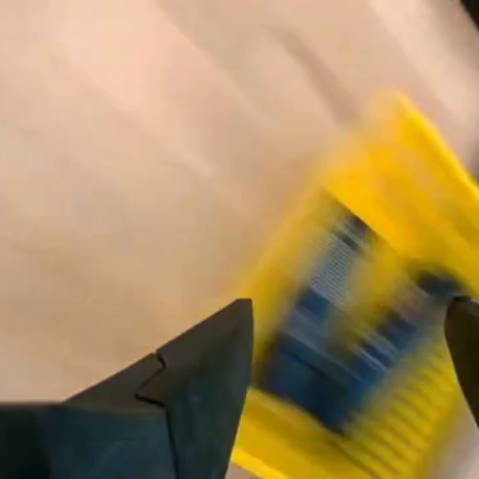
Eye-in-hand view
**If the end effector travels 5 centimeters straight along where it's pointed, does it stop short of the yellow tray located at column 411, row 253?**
Yes

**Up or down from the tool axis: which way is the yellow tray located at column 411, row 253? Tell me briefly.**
It's down in the gripper's frame.

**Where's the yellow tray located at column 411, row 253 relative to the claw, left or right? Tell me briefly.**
Should be right.

